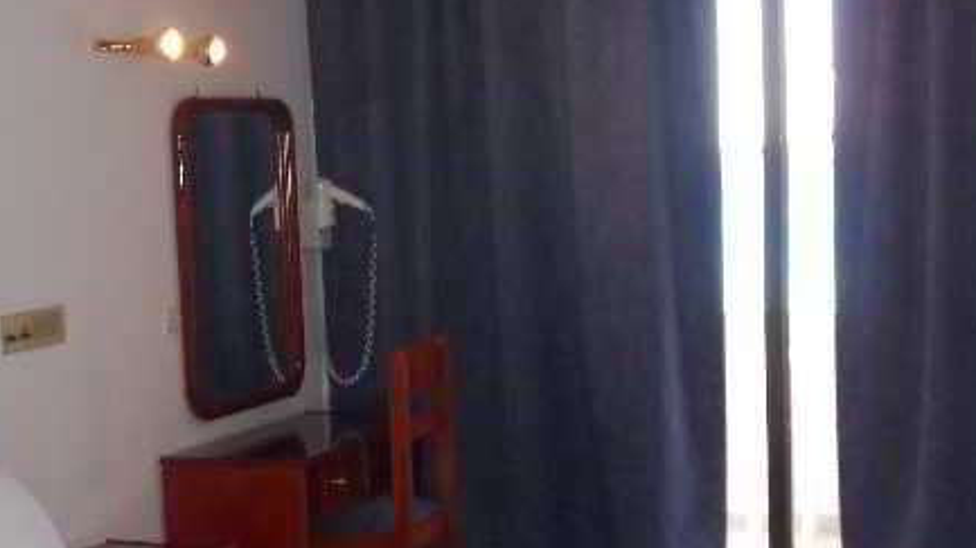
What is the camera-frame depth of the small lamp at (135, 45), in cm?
524.7
